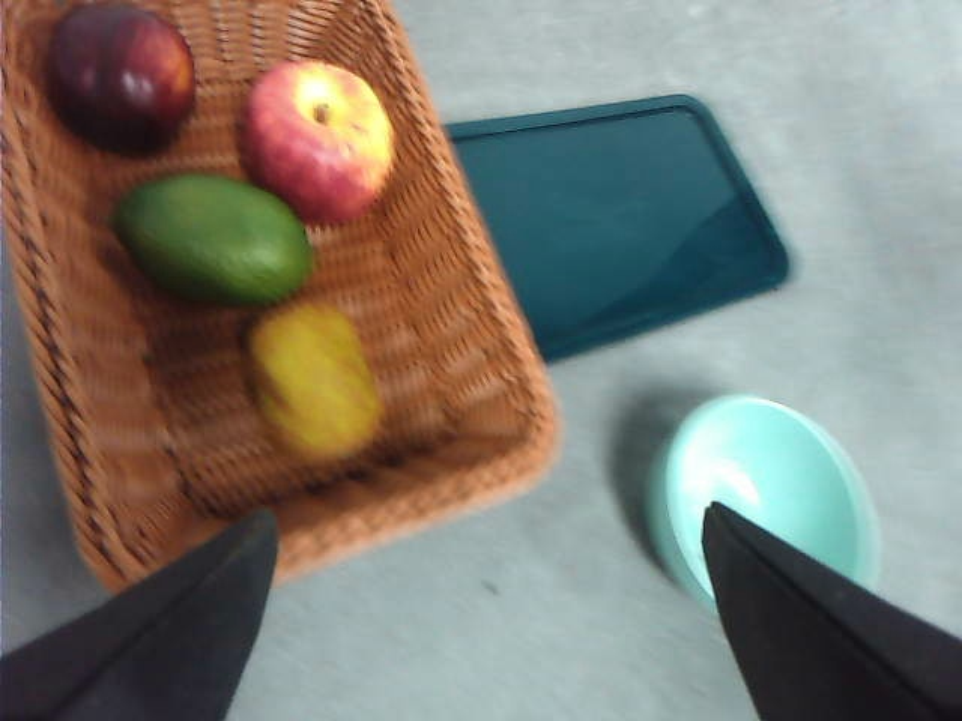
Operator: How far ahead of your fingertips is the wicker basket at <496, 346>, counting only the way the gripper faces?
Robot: 8.0 inches.
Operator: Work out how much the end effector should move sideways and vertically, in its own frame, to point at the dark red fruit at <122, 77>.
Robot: Left: 6.4 inches; up: 3.3 inches.
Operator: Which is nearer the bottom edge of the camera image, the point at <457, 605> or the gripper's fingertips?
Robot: The point at <457, 605>.
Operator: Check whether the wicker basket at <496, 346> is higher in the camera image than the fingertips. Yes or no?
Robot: Yes.
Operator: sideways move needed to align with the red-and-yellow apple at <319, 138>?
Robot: Left: 3.1 inches.
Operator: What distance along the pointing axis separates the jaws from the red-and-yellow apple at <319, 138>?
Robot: 8.7 inches.
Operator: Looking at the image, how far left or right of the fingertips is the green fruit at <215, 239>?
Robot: Left: 4.7 inches.
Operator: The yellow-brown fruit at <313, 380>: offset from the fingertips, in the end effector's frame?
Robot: Left: 3.0 inches; down: 1.5 inches; forward: 6.4 inches.
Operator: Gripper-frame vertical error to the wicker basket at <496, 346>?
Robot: Down: 1.4 inches.
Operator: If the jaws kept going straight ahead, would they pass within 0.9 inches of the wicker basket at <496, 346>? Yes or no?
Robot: No.
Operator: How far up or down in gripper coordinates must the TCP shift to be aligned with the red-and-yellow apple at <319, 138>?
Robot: Up: 2.2 inches.
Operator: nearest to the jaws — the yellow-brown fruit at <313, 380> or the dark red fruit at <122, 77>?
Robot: The yellow-brown fruit.
